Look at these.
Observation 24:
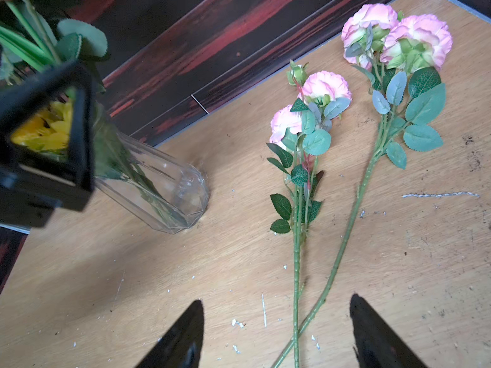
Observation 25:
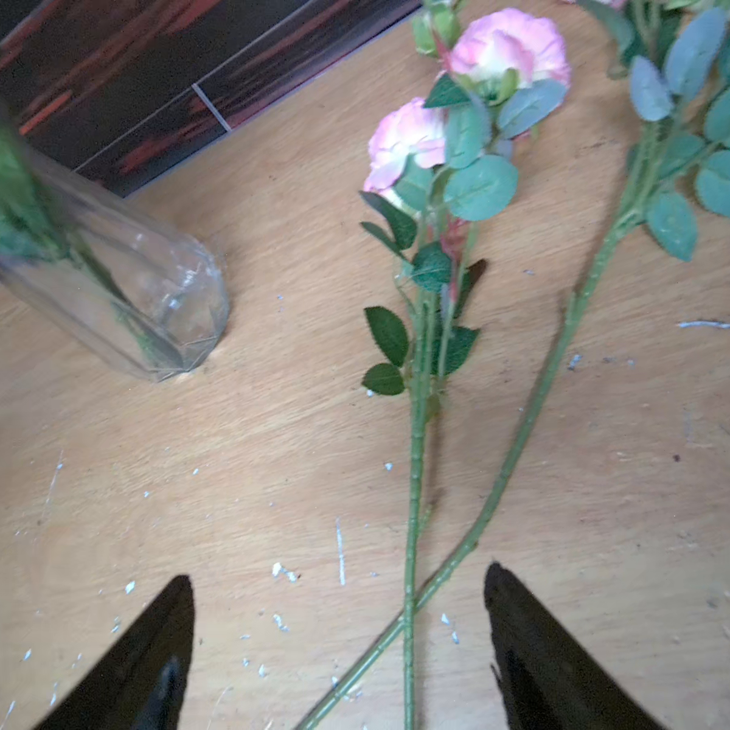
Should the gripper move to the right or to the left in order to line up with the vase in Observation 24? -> Left.
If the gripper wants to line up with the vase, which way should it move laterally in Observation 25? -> Left.
